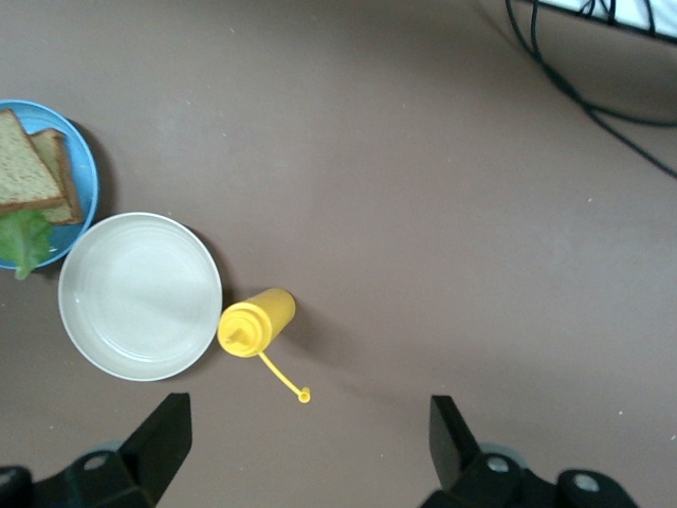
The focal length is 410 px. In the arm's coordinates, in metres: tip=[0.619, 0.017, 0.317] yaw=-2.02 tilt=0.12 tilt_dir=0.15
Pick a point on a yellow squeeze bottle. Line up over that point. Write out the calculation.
Yellow squeeze bottle: pixel (250, 323)
Spot straight below the gripper: (347, 301)
Error right in the picture ≈ -0.076 m
Error up in the picture ≈ 0.000 m
Picture right, in the arm's axes = (cos(yaw), sin(yaw)) = (cos(-2.02), sin(-2.02)) = (-0.434, -0.901)
Picture up, in the arm's axes = (-sin(yaw), cos(yaw)) = (0.901, -0.434)
Move = error right × picture right + error up × picture up = -0.076 × (-0.434, -0.901) + 0.000 × (0.901, -0.434) = (0.033, 0.068) m
New position = tip + move = (0.619, 0.017) + (0.033, 0.068) = (0.652, 0.085) m
Length of the move = √(0.033² + 0.068²) = 0.076 m
Lined up before moving (within 0.02 m)? 0.076 ≥ 0.02, so no
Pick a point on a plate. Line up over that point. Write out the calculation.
Plate: pixel (140, 280)
Spot straight below the gripper: (347, 301)
Error right in the picture ≈ -0.250 m
Error up in the picture ≈ 0.025 m
Picture right, in the arm's axes = (cos(yaw), sin(yaw)) = (cos(-2.02), sin(-2.02)) = (-0.434, -0.901)
Picture up, in the arm's axes = (-sin(yaw), cos(yaw)) = (0.901, -0.434)
Move = error right × picture right + error up × picture up = -0.250 × (-0.434, -0.901) + 0.025 × (0.901, -0.434) = (0.131, 0.214) m
New position = tip + move = (0.619, 0.017) + (0.131, 0.214) = (0.750, 0.231) m
Length of the move = √(0.131² + 0.214²) = 0.251 m
Lined up before moving (within 0.02 m)? 0.251 ≥ 0.02, so no
